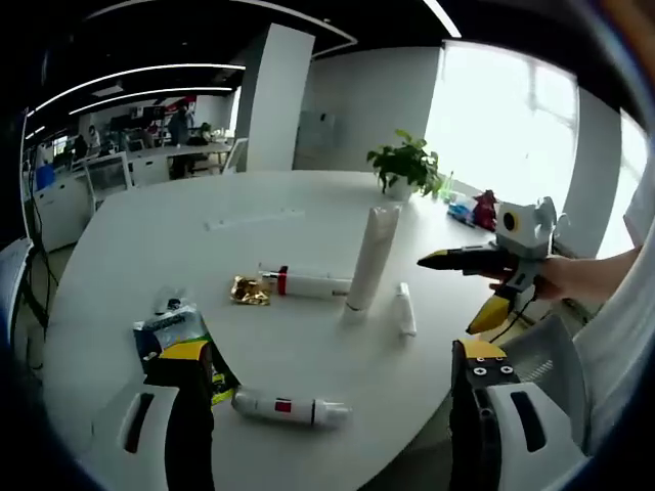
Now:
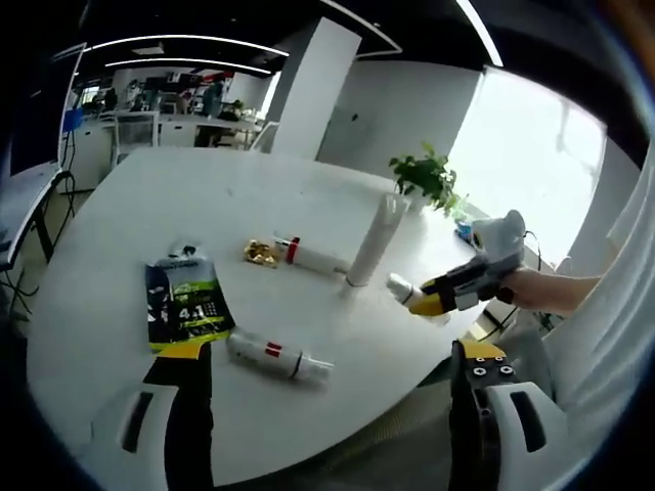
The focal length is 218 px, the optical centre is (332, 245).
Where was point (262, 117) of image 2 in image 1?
[231, 134]
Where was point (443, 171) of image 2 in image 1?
[423, 154]
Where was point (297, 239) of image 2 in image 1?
[285, 268]
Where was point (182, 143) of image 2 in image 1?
[156, 178]
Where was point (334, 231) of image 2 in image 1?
[323, 246]
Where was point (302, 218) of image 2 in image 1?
[288, 240]
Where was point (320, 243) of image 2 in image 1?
[312, 267]
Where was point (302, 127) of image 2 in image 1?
[273, 137]
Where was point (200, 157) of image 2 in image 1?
[173, 192]
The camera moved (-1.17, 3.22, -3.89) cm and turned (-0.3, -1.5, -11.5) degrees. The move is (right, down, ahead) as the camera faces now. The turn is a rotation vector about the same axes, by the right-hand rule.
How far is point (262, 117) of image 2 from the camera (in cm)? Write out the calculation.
Match in image 1: (231, 134)
Lens distortion: too large to triangulate
Depth by eye ≈ 455.9 cm
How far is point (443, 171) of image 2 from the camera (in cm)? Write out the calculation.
Match in image 1: (423, 154)
Lens distortion: too large to triangulate
Depth by eye ≈ 96.9 cm
